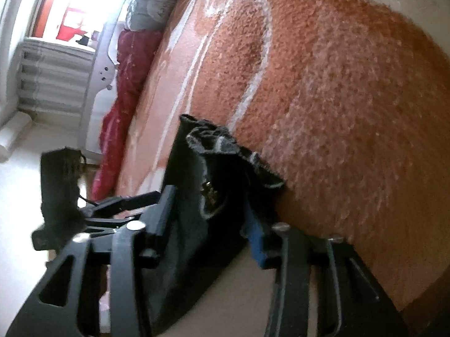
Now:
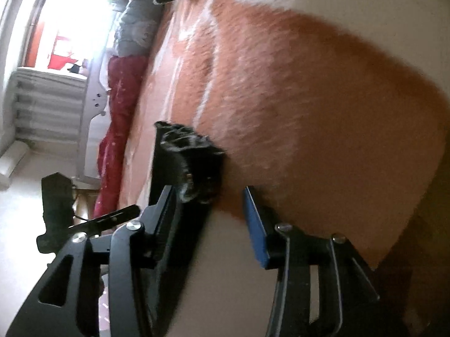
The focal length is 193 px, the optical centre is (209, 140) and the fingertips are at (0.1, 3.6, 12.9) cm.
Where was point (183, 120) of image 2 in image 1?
[211, 115]
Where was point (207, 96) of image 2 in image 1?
[253, 93]
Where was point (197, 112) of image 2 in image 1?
[236, 111]
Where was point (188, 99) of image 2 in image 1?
[220, 90]
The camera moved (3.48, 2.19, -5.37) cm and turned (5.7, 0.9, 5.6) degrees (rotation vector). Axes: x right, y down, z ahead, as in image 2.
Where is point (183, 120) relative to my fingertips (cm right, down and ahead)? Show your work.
Match in image 1: (211, 115)
Lens distortion: small
With the camera's turn undone = (211, 115) rotated by (-5.7, -0.9, -5.6) degrees = (206, 134)
Shift in x = 206 - 183 = 23 px
Pixels from centre = 206 - 209 = -3 px
Depth = (focal length × move right - pixels from centre × move ahead) / shift = (193 × 3.48 - (-3) × (-5.37)) / 23 = (671.64 - 16.11) / 23 = 655.53 / 23 = 28.5 cm
Right of the camera = (x - centre x) × depth / focal length = (183 - 209) × 28.5 / 193 = -3.8 cm
Down from the camera = (y - centre y) × depth / focal length = (120 - 140) × 28.5 / 193 = -3.0 cm
From the fingertips = (right, down, depth) - fingertips = (-3.8, -3.0, 28.5) - (0.1, 3.6, 12.9) = (-3.9, -6.6, 15.6) cm
Between the fingers? no
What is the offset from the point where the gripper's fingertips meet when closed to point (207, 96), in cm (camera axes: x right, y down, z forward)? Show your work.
Match in image 1: (253, 93)
Lens distortion: small
With the camera's turn undone = (253, 93) rotated by (-5.7, -0.9, -5.6) degrees = (245, 109)
Shift in x = 245 - 207 = 38 px
Pixels from centre = 245 - 209 = 36 px
Depth = (focal length × move right - pixels from centre × move ahead) / shift = (193 × 3.48 - 36 × (-5.37)) / 38 = (671.64 - (-193.32)) / 38 = 864.96 / 38 = 22.8 cm
Right of the camera = (x - centre x) × depth / focal length = (207 - 209) × 22.8 / 193 = -0.2 cm
Down from the camera = (y - centre y) × depth / focal length = (96 - 140) × 22.8 / 193 = -5.2 cm
From the fingertips = (right, down, depth) - fingertips = (-0.2, -5.2, 22.8) - (0.1, 3.6, 12.9) = (-0.3, -8.8, 9.9) cm
Between the fingers? no
